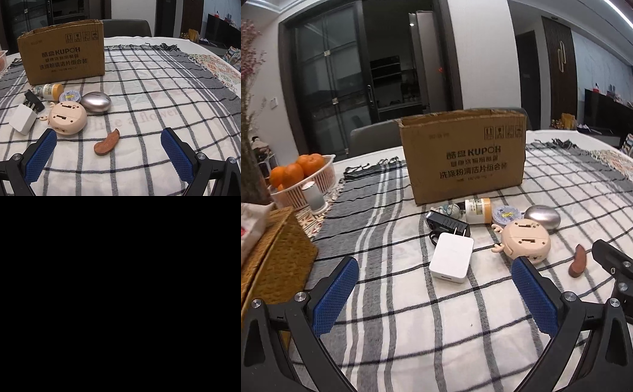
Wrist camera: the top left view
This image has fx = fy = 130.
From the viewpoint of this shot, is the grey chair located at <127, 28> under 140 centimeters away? Yes
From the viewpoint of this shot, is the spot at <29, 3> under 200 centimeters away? Yes
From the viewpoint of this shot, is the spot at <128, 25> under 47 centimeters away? No
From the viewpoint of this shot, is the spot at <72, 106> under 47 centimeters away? Yes
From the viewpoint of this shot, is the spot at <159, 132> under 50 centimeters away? Yes
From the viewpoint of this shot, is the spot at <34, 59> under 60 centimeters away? Yes
